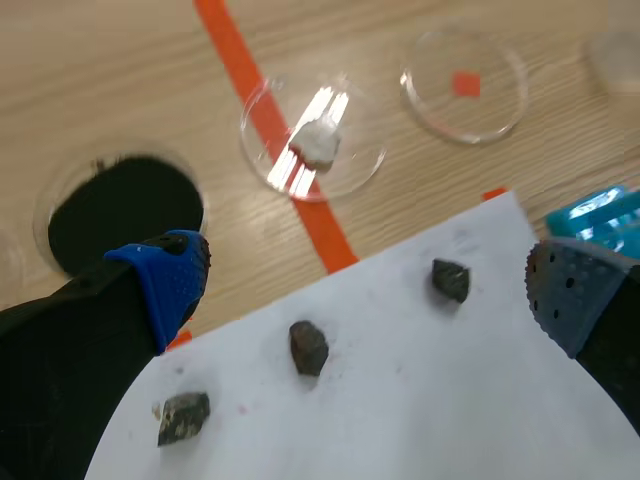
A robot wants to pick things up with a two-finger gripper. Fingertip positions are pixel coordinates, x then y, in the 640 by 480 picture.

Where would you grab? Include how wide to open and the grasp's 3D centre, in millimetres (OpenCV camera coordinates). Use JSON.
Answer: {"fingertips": [[426, 245], [463, 322]], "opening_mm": 49, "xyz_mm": [71, 21, 232]}

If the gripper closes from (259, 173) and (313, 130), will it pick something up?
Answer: No

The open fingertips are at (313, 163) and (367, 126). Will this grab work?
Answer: No

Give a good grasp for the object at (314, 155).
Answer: [[291, 166], [344, 126]]

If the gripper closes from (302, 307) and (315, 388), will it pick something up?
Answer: Yes

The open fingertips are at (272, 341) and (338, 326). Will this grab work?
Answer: Yes

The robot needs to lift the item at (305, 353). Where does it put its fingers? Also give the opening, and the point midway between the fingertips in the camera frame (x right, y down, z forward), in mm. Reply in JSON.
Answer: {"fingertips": [[271, 354], [345, 340]], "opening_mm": 41, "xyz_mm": [-8, 54, 211]}

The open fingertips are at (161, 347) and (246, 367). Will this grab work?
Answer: No

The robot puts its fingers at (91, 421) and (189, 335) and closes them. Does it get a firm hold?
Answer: No

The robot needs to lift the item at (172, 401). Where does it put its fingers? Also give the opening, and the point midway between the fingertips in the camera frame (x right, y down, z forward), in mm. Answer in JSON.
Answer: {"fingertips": [[163, 377], [208, 452]], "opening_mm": 43, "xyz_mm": [-68, 83, 193]}

